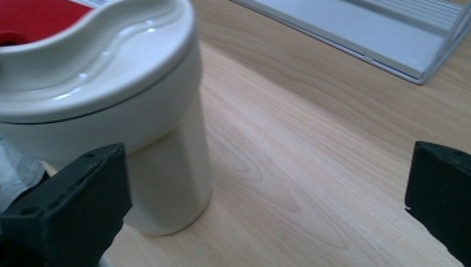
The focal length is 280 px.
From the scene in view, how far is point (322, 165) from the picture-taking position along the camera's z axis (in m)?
0.227

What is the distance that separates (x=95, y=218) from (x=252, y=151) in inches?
7.07

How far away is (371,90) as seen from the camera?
0.275 metres

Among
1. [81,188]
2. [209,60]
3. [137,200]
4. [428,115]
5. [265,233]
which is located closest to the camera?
[81,188]

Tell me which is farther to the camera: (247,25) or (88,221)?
(247,25)

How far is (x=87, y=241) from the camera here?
0.064 m

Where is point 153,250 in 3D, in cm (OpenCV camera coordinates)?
(-5.6, 8.0, 19.5)

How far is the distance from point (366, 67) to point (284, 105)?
0.108m

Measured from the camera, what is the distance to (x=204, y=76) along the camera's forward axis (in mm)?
303

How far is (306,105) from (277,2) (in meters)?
0.176

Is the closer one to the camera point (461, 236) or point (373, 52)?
point (461, 236)

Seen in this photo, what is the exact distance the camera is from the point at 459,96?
0.264 meters

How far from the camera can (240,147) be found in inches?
9.54

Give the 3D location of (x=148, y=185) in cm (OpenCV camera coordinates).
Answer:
(-4.7, 2.8, 15.4)

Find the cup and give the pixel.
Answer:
[109,104]

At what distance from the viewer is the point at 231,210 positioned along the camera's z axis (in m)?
0.208

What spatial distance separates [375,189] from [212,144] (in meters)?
0.135

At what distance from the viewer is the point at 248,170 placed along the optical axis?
0.228 meters
